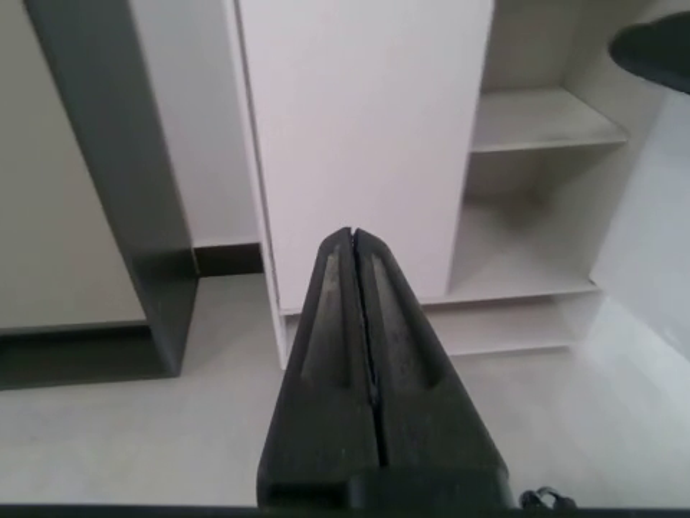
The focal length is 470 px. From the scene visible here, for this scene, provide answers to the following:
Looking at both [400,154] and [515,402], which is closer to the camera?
[400,154]

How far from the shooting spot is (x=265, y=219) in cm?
42.3

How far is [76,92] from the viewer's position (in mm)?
339

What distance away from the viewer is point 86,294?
1.455 ft

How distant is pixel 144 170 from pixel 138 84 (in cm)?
9.0

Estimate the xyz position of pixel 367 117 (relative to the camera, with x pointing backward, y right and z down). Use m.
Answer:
(-0.369, 0.017, -0.111)

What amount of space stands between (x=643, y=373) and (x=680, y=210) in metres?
0.24

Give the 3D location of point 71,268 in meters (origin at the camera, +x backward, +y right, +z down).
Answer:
(-0.423, -0.257, 0.009)

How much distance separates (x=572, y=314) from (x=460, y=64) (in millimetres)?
349

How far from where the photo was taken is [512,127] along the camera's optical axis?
0.46 m

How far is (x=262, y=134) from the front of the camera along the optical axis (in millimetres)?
367

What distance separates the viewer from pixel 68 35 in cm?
33.2

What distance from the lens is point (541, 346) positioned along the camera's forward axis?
570 mm

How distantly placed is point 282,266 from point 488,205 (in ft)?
0.98

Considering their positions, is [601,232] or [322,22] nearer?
[322,22]

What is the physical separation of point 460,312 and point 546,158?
213 mm

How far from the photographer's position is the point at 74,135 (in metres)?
0.35

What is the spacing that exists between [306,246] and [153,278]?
0.17m

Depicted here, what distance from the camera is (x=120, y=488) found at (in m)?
0.45

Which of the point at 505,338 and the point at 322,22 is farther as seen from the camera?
the point at 505,338

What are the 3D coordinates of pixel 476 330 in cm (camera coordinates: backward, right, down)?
(-58.3, 15.9, 8.6)
